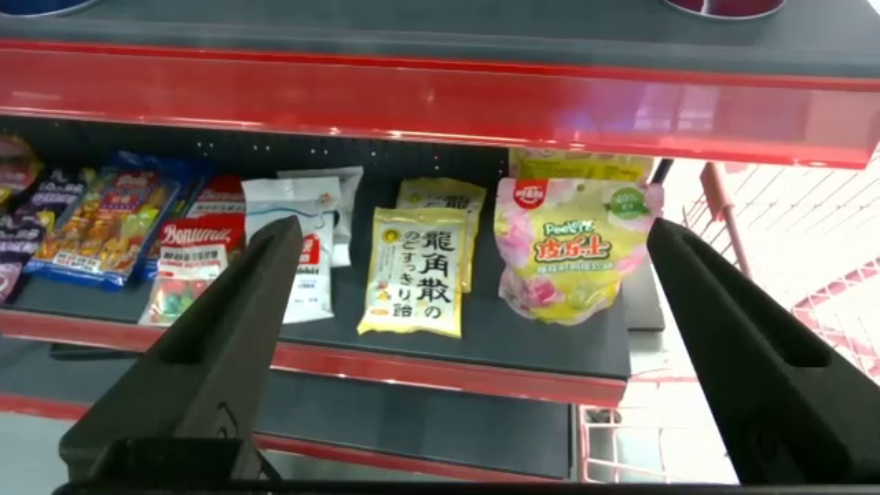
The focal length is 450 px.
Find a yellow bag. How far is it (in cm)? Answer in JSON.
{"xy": [414, 286], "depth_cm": 59.9}
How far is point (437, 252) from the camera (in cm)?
60.9
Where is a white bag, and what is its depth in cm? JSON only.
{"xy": [272, 194], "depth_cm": 64.5}
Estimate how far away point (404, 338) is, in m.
0.58
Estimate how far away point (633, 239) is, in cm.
48.0
